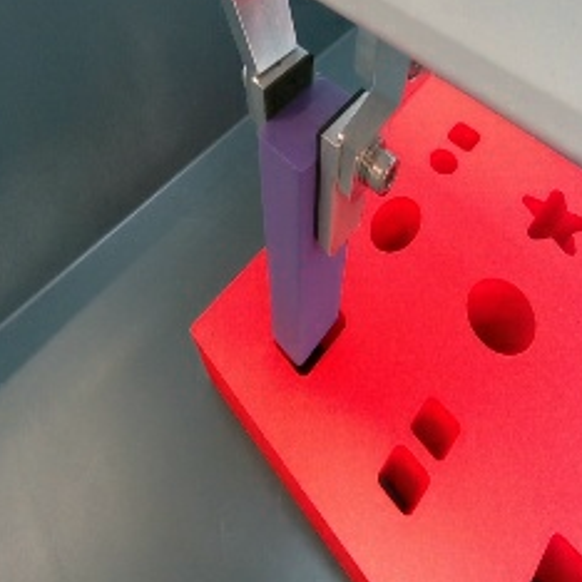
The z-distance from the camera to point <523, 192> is 239 mm.
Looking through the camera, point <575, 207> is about 233 mm away.
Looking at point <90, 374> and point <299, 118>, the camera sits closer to point <299, 118>.
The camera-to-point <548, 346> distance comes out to 198 mm.
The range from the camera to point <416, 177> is 248 mm.
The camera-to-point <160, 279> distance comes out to 286 mm.
